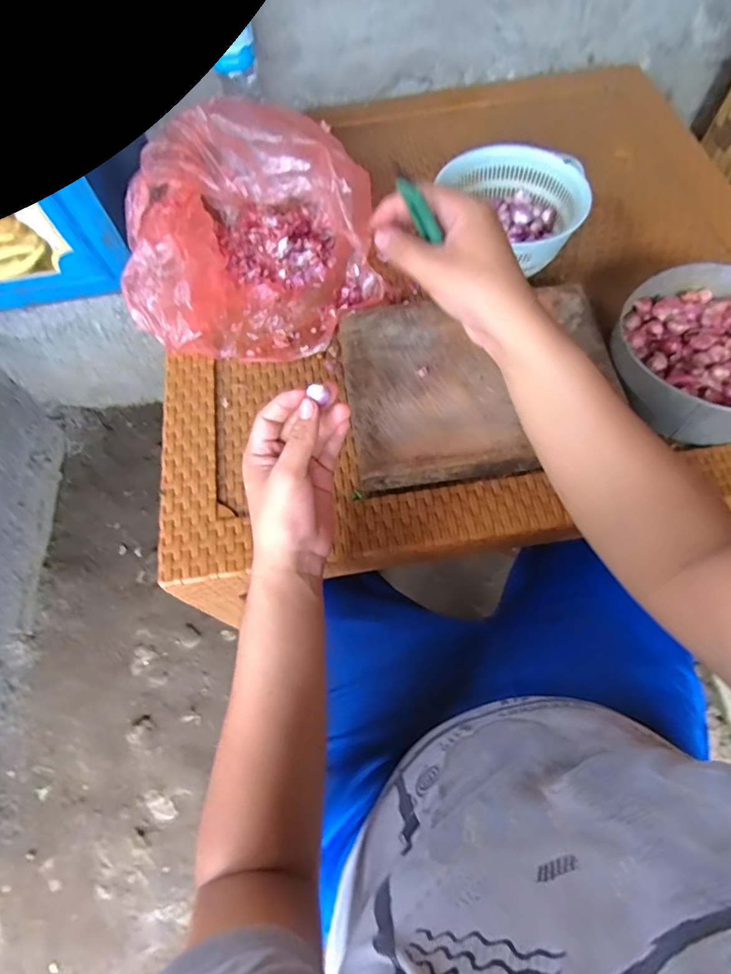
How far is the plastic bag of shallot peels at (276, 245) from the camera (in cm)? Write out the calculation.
Endpoints: (122, 285), (399, 287)
Physical span ≈ 34.0 cm
Span in the image = √((399 − 122)² + (287 − 285)²) = 277 px
Focal length ≈ 490 px
Distance = focal length × physical span / span in the image = 490 × 34.0 / 277 = 60.1 cm
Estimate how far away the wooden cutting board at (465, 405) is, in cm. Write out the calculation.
Endpoints: (348, 404), (612, 365)
Physical span ≈ 29.7 cm
Span in the image = √((612 − 348)² + (404 − 365)²) = 267 px
Distance = focal length × physical span / span in the image = 490 × 29.7 / 267 = 54.5 cm
